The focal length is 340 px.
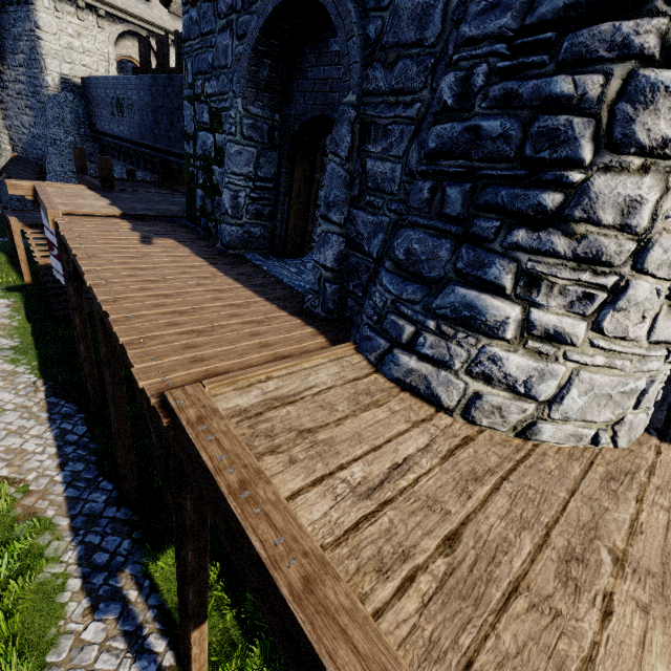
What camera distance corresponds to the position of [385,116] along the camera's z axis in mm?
4090

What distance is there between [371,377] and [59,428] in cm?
1036

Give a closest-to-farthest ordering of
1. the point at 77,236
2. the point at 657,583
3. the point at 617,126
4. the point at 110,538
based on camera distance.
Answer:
the point at 657,583 < the point at 617,126 < the point at 77,236 < the point at 110,538

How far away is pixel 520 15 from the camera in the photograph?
9.14 feet

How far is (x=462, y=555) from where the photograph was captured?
83.9 inches

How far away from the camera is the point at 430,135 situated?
3.54 m

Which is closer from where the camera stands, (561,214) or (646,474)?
(561,214)

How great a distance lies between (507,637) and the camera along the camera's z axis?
177cm

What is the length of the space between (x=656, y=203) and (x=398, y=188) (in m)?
2.43

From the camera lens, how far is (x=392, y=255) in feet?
13.8

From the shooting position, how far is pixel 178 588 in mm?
4391

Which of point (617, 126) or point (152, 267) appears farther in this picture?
point (152, 267)

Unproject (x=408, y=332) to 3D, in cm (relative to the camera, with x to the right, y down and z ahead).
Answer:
(82, -3, 376)

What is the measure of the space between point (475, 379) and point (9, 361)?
1519 centimetres

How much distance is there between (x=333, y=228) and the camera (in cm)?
483

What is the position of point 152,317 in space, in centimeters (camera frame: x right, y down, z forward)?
(-240, -24, 441)

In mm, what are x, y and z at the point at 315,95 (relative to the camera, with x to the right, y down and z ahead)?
(-369, -4321, 6051)

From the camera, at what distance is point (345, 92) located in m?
4.41

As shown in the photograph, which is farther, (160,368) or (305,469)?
(160,368)

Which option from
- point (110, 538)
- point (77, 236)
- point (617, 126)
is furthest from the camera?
point (110, 538)

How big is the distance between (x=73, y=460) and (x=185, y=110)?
9.43 meters

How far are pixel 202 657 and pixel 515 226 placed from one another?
7330mm

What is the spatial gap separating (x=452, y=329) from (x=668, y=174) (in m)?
1.95
